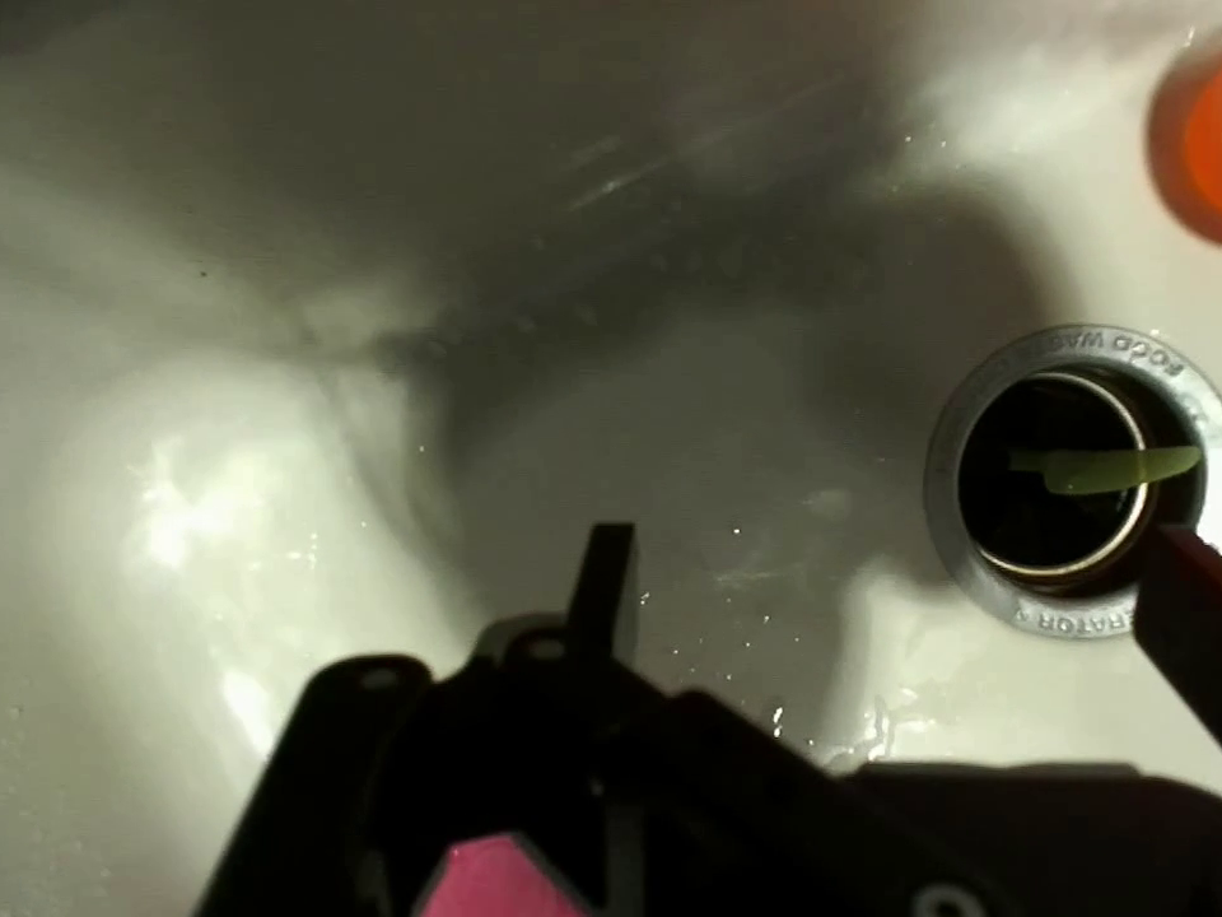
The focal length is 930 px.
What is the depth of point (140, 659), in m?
0.322
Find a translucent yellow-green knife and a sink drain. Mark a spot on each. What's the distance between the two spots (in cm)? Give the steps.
Translucent yellow-green knife: pixel (1108, 471), depth ≈ 33.7 cm
Sink drain: pixel (952, 492), depth ≈ 33.7 cm
Offset across the image ≈ 5.6 cm
Depth offset = 33.7 − 33.7 = 0.0 cm
Straight-line distance = √(offset across the image² + depth offset²) = √(5.6² + 0.0²) = 5.6 cm
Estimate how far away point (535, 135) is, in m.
0.324
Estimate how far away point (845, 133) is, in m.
0.324
